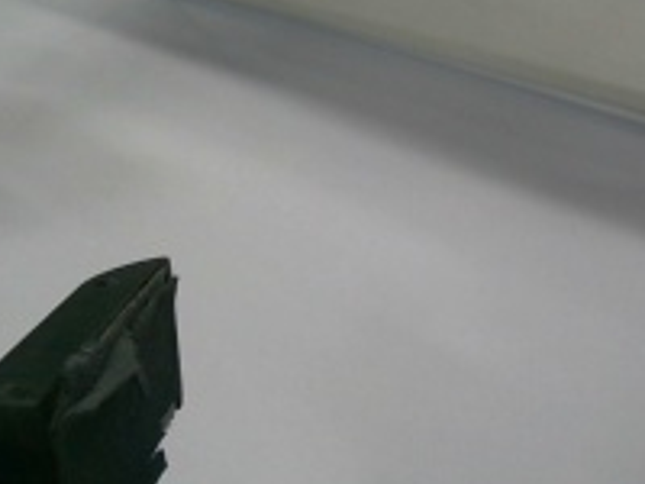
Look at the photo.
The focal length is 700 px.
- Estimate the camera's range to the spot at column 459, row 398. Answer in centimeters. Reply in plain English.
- Somewhere near 20.6 centimetres.
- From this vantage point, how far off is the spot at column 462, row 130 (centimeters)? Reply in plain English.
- Maybe 27.7 centimetres.
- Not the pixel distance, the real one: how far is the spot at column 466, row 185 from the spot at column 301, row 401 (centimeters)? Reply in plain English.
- Around 10.0 centimetres, point to point.
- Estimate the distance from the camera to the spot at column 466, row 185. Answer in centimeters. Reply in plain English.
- Somewhere near 25.9 centimetres.
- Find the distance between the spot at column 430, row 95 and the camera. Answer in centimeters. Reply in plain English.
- 29.6 centimetres.
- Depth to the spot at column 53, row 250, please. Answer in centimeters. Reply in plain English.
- That's 30.4 centimetres.
